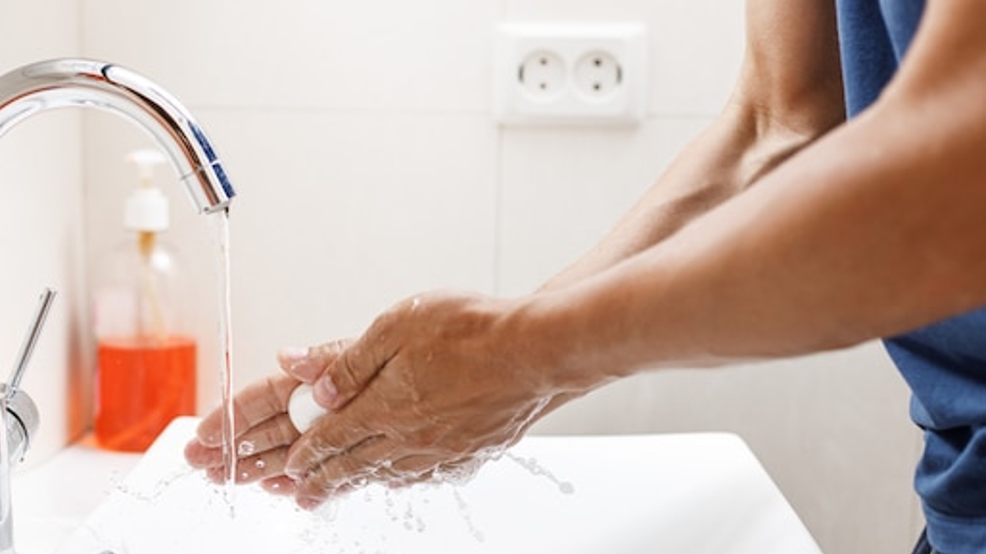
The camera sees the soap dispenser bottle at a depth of 1.5 metres.
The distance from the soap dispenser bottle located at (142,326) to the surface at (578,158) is 0.3 metres.
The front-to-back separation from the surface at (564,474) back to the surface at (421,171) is 0.2 metres.
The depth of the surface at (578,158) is 1.5 metres.
